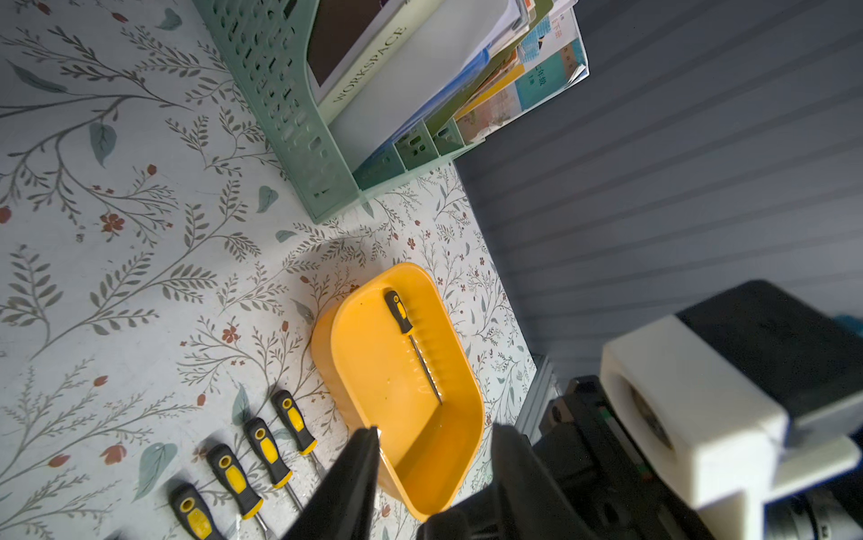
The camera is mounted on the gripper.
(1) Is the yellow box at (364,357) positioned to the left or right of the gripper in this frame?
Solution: Pretty sure it's left.
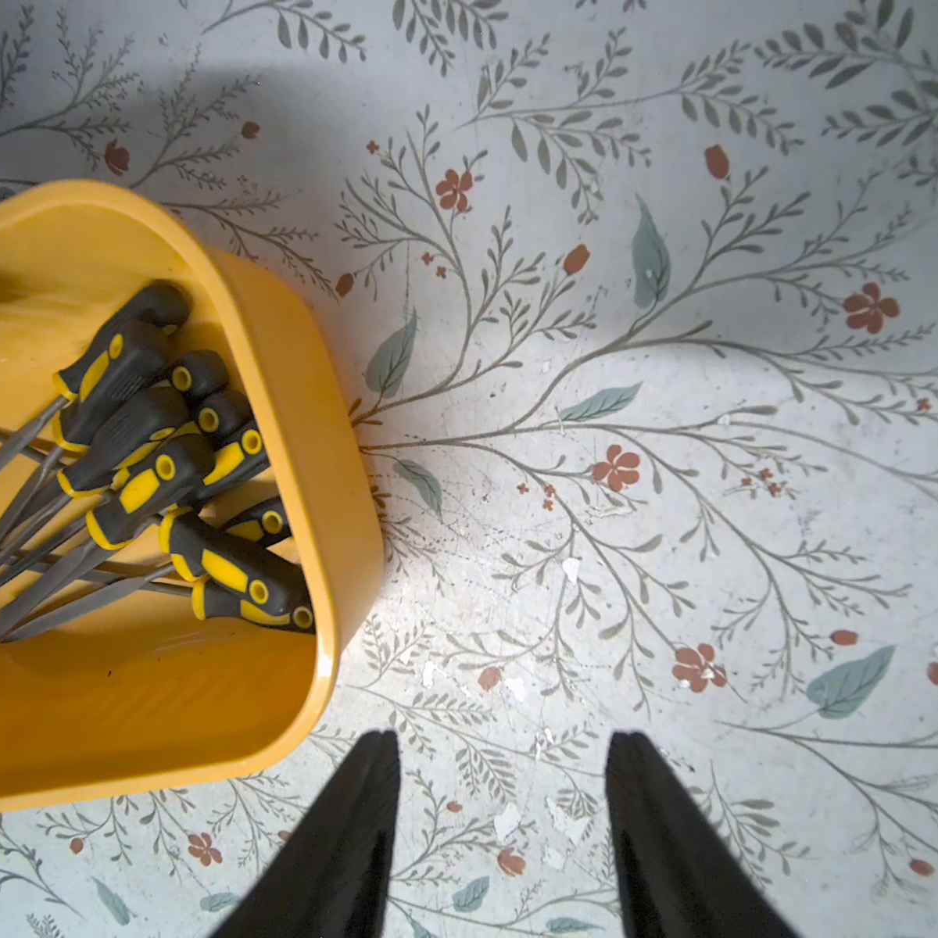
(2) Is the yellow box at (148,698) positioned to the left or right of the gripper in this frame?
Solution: Pretty sure it's left.
